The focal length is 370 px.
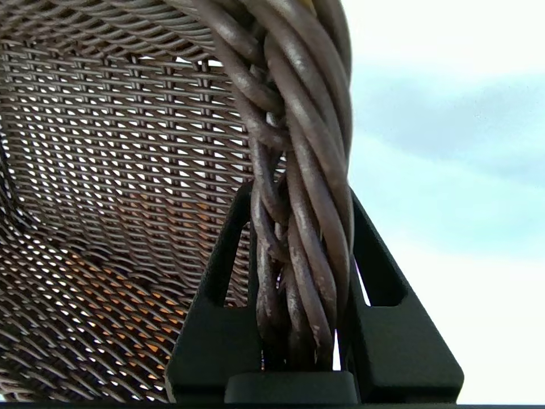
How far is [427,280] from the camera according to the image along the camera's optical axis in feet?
1.121

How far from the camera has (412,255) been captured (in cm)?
34.3

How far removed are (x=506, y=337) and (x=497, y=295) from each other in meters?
0.040

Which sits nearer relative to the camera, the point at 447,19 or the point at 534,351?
the point at 447,19

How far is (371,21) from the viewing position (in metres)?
0.295

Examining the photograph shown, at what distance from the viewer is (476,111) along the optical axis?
0.899 feet

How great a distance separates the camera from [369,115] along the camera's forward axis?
1.055 ft

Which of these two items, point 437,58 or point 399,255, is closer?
point 437,58

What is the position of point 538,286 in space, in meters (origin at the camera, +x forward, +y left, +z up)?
(0.289, -0.204, -0.063)

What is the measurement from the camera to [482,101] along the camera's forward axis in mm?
270

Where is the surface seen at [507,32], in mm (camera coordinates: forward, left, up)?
(249, -155, 114)

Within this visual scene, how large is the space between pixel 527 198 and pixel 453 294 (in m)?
0.105

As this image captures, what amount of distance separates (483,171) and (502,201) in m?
0.027

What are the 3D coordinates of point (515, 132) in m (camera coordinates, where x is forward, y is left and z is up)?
(0.265, -0.171, 0.051)

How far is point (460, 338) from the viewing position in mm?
341

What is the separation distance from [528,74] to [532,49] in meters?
0.015

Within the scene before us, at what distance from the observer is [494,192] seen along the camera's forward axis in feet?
0.936

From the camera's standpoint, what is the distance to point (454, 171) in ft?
0.973

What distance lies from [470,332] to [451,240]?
0.089 metres

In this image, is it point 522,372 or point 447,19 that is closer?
point 447,19

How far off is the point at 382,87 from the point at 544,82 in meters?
0.107
